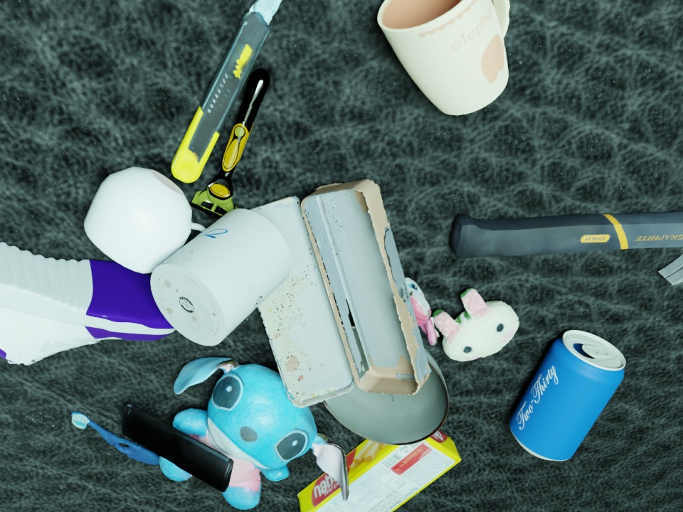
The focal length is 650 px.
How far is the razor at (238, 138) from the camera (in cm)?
59.4
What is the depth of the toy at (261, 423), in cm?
73.9
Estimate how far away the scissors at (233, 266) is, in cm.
67.1
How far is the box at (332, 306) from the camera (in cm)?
64.0
